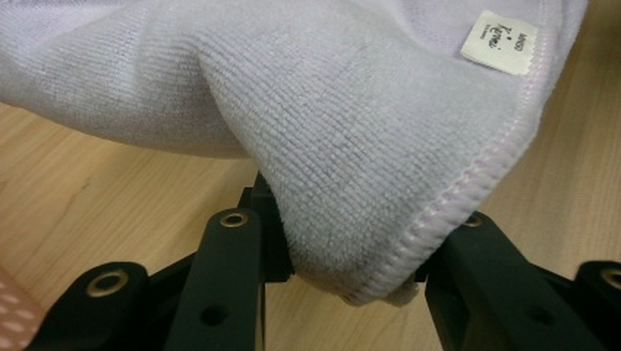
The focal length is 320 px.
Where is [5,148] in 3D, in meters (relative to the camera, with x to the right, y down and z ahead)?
(-0.253, -0.023, 0.261)

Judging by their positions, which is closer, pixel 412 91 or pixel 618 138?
pixel 412 91

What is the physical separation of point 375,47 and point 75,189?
24.6 centimetres

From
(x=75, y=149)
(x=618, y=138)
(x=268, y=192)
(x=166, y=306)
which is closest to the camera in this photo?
(x=166, y=306)

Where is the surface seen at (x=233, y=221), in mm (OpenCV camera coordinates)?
(-19, 11, 77)

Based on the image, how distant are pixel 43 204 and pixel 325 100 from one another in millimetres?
252

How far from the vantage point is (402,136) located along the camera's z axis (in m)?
0.07

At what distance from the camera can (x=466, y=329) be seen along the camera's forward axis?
65 mm

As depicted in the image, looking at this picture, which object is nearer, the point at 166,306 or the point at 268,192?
the point at 166,306

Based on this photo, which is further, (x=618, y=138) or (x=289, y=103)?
(x=618, y=138)

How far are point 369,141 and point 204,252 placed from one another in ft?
0.14

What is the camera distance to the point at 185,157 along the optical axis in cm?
23.8

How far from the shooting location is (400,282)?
2.84 inches

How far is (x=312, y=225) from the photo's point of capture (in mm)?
74

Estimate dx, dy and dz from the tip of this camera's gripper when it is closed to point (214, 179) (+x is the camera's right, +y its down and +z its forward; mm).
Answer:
(-77, 0, 112)

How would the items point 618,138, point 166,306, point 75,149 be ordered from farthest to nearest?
1. point 75,149
2. point 618,138
3. point 166,306

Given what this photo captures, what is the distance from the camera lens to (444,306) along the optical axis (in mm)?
71

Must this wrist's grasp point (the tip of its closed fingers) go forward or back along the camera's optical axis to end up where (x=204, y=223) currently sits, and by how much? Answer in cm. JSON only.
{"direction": "forward", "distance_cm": 9.5}

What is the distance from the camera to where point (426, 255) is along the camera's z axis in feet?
0.23

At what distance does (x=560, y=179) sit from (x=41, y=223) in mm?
346

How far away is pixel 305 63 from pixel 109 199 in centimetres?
20.8

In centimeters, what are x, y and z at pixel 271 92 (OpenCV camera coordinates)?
(-0.9, -2.0, 7.6)

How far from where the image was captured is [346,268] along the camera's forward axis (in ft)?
0.24

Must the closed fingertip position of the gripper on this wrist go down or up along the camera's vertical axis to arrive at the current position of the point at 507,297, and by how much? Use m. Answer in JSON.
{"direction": "down", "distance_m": 0.018}

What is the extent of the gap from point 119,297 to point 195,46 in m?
0.06

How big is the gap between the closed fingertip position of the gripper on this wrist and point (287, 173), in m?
0.04

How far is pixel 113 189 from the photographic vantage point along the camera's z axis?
228 mm
